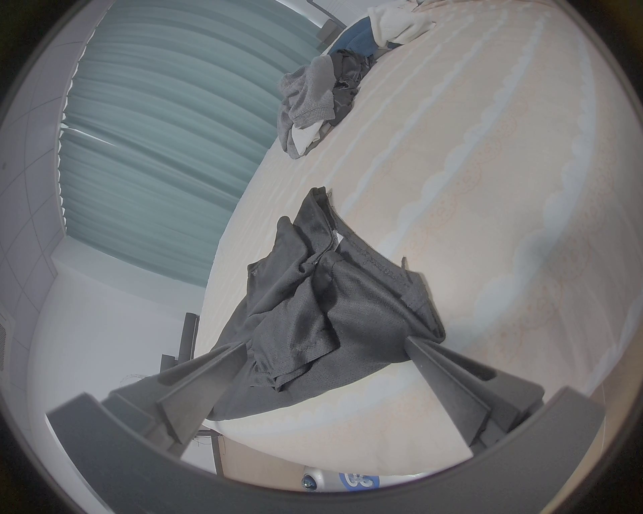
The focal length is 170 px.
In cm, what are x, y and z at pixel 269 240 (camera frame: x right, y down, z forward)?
(-10.2, -3.4, 33.3)

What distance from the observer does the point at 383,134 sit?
168 mm

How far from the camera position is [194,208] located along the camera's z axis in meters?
1.530

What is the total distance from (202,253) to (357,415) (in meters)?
2.402

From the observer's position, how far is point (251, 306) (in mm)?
250

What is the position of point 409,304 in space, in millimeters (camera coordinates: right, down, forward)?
(51, 27, 93)

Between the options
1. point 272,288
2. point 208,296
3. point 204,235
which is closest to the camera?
point 272,288

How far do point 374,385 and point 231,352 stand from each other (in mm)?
88

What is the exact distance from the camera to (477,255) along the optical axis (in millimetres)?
74

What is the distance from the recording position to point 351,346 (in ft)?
0.371

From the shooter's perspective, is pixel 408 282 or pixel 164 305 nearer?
pixel 408 282

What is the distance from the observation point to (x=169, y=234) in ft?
5.329

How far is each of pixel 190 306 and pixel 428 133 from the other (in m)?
2.861

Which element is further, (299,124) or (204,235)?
(204,235)

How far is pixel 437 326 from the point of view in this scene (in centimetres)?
7.9

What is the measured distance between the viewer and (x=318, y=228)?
187 millimetres

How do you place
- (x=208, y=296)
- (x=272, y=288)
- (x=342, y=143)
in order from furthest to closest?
(x=208, y=296), (x=342, y=143), (x=272, y=288)

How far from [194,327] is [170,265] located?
35.61 inches

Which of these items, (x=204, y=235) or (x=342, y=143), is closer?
(x=342, y=143)

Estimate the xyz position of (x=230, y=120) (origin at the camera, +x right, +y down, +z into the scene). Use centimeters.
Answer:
(-74.0, -111.4, 108.7)

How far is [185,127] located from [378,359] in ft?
6.123

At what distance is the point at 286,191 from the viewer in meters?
0.356

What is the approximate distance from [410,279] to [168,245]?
252.1 centimetres
